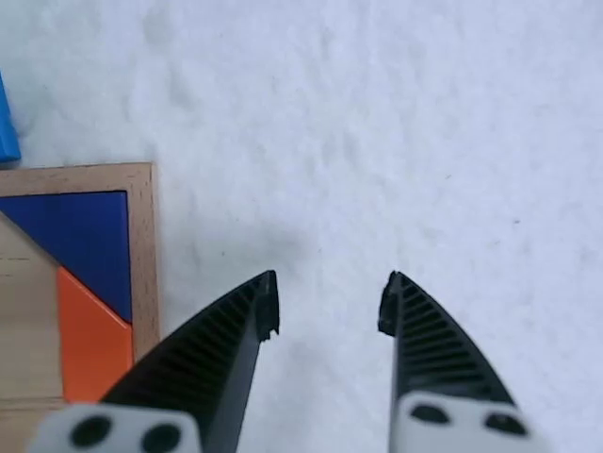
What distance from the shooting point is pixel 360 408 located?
0.548 ft

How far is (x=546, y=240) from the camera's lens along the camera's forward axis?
0.169 metres

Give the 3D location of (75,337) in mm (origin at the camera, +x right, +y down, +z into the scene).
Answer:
(-84, 39, 153)

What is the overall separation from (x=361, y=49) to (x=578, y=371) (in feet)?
0.504

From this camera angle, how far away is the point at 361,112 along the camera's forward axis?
16.5 centimetres

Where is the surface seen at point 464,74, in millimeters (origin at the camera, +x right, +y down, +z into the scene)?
(60, -60, 167)

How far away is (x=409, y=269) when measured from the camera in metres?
0.167

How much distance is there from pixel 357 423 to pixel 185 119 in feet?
0.443

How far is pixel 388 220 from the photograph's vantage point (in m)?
0.166

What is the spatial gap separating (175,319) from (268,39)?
113 millimetres

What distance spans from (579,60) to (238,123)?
0.137m

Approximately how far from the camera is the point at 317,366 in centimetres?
16.6

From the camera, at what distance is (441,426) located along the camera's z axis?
0.073 metres

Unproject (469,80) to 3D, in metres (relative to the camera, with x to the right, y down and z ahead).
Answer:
(0.062, -0.057, 0.167)

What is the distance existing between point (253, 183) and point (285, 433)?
0.321ft

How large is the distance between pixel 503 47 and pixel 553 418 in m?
0.148

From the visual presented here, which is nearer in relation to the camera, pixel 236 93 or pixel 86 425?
pixel 86 425

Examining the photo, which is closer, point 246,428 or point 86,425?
point 86,425

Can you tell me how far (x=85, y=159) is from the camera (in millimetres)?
161

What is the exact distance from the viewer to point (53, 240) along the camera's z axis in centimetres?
15.2

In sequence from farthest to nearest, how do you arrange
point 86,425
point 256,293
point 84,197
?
point 84,197 → point 256,293 → point 86,425

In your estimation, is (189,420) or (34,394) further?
(34,394)

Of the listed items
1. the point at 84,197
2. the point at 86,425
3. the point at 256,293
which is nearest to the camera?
the point at 86,425
